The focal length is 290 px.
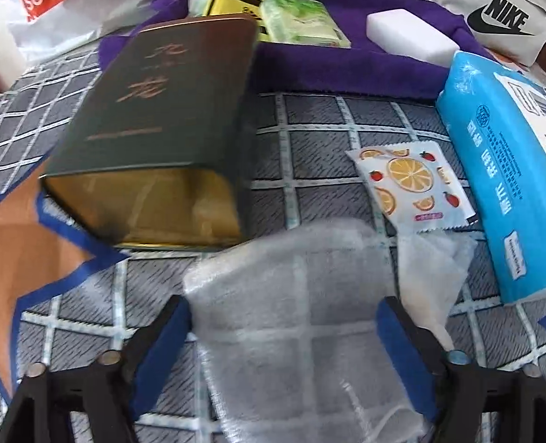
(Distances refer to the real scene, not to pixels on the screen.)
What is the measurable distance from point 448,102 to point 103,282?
24.0 cm

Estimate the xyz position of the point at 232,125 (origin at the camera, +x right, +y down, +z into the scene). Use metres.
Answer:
(-0.014, -0.032, 0.090)

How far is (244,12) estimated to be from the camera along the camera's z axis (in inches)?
7.68

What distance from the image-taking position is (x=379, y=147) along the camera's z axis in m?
0.160

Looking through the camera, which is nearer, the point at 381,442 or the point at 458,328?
the point at 381,442

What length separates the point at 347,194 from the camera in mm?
145

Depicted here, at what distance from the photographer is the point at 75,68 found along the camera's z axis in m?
0.221

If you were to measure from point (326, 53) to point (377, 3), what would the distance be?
21.7 centimetres

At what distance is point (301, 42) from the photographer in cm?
16.4

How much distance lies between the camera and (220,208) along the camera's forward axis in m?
0.099

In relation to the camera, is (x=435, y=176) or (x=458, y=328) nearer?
(x=458, y=328)

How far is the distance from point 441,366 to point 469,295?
0.074 metres

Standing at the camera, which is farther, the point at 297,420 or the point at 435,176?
the point at 435,176

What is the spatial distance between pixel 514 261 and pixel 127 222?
0.605 feet

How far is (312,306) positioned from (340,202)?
0.054 m

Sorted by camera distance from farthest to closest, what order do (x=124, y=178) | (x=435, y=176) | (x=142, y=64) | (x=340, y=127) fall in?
1. (x=340, y=127)
2. (x=435, y=176)
3. (x=142, y=64)
4. (x=124, y=178)

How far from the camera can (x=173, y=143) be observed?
8.1 centimetres

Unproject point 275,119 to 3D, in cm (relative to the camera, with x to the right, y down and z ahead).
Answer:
(0.1, -6.4, 17.0)

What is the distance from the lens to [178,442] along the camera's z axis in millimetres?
86

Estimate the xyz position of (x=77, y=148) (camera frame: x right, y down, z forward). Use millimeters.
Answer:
(-70, -26, 82)

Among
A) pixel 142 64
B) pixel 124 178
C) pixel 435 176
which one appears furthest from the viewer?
pixel 435 176

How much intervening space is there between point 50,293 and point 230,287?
0.333 ft

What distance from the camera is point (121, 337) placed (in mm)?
108
